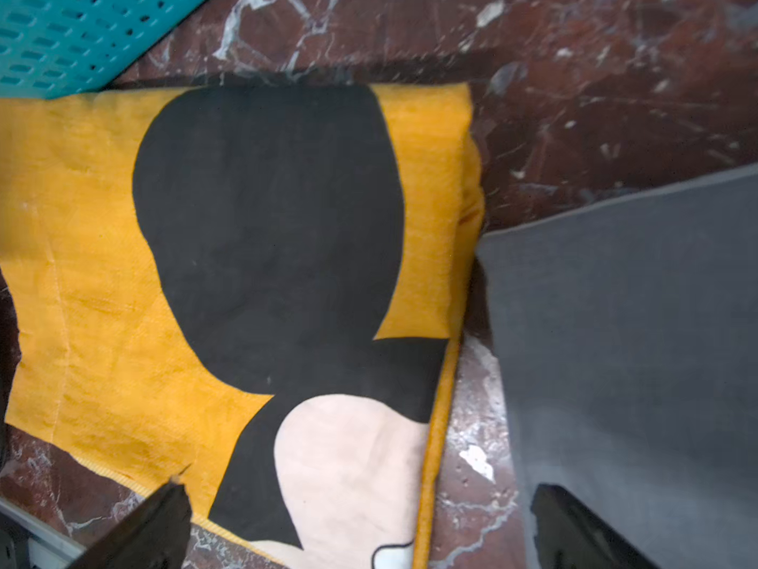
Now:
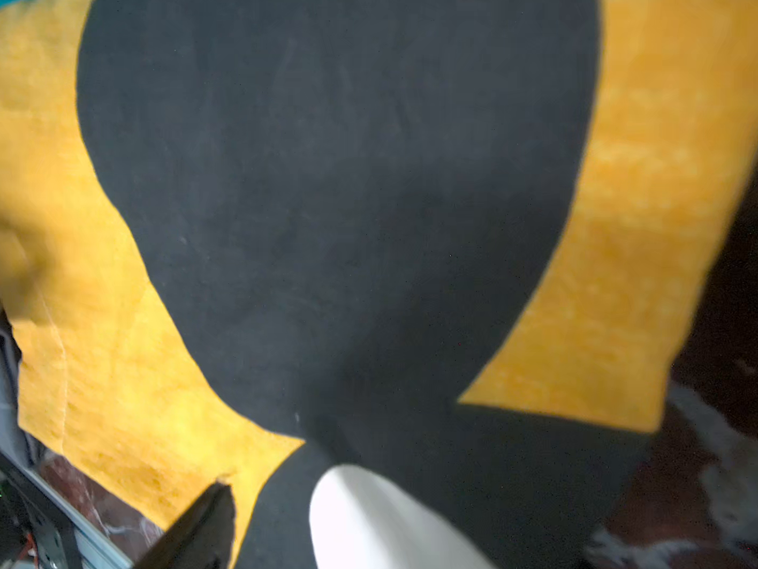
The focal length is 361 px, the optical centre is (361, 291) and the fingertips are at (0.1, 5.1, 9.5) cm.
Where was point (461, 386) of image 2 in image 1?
[373, 332]
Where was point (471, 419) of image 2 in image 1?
[380, 347]
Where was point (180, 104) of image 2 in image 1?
[207, 183]
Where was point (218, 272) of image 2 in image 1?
[219, 284]
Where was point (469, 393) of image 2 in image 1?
[377, 334]
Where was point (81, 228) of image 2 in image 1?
[112, 251]
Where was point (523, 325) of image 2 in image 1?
[394, 300]
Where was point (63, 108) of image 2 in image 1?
[121, 175]
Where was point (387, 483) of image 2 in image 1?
[339, 396]
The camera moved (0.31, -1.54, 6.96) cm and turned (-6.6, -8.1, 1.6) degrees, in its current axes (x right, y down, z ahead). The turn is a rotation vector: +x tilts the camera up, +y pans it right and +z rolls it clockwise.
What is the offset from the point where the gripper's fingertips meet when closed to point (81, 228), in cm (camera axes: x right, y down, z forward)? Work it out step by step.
In image 1: (112, 251)
Lens distortion: small
Corrected for the turn = (112, 251) rotated by (6.6, 8.1, -1.6) degrees = (176, 219)
Parallax in x = 176 - 81 = 95 px
Pixels from centre = 176 - 361 = -185 px
Depth = (focal length * move right - pixels from centre * move ahead) / parallax = (361 * 0.31 - (-185) * 6.96) / 95 = (111.91 - (-1287.6)) / 95 = 1399.51 / 95 = 14.7 cm
Right of the camera ≈ -11.4 cm
Down from the camera ≈ -2.4 cm
From the fingertips = (right, down, depth) - fingertips = (-11.4, -2.4, 14.7) - (0.1, 5.1, 9.5) = (-11.5, -7.5, 5.2) cm
If I closed now, would that point be between the fingertips? no
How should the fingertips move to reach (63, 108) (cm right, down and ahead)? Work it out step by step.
In image 1: (121, 175)
Lens distortion: small
Corrected for the turn = (121, 175) rotated by (6.6, 8.1, -1.6) degrees = (177, 145)
Parallax in x = 177 - 63 = 114 px
Pixels from centre = 177 - 361 = -184 px
Depth = (focal length * move right - pixels from centre * move ahead) / parallax = (361 * 0.31 - (-184) * 6.96) / 114 = (111.91 - (-1280.64)) / 114 = 1392.55 / 114 = 12.2 cm
Right of the camera ≈ -10.1 cm
Down from the camera ≈ -5.8 cm
From the fingertips = (right, down, depth) - fingertips = (-10.1, -5.8, 12.2) - (0.1, 5.1, 9.5) = (-10.2, -10.9, 2.7) cm
If I closed now, would that point be between the fingertips? no
